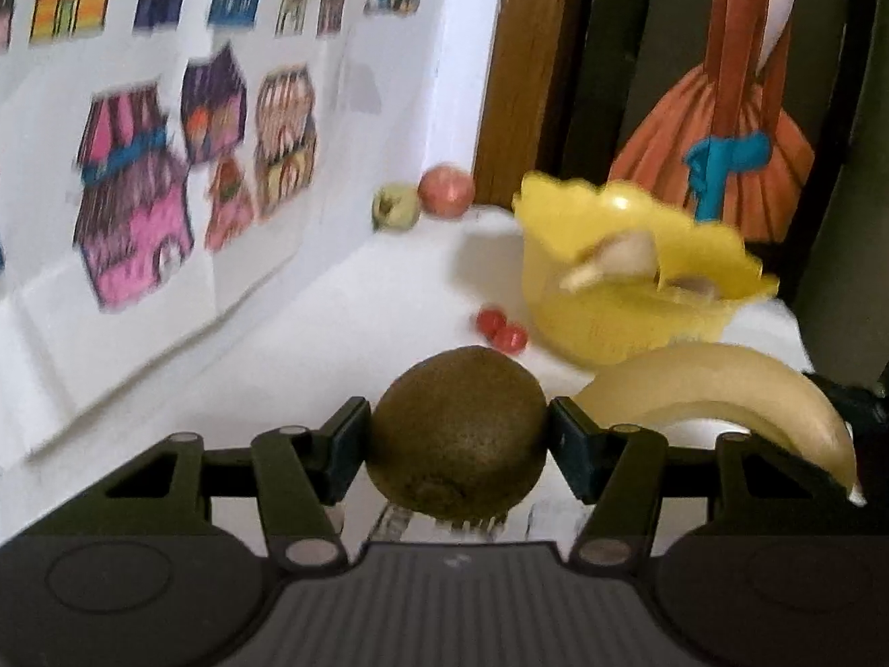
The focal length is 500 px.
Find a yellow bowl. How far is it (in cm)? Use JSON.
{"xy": [609, 322], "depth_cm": 31.8}
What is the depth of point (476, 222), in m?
0.599
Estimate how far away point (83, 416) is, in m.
0.208
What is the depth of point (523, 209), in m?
0.377
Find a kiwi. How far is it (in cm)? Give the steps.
Location: (459, 431)
Opposite edges: (370, 432), (545, 435)
Size in the image = √((545 - 370)² + (435 - 432)²) = 175 px
True size ≈ 4.8 cm
Depth = focal length × true size / size in the image = 500 × 4.8 / 175 = 13.7 cm
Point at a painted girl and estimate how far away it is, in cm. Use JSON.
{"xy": [721, 151], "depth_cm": 88.4}
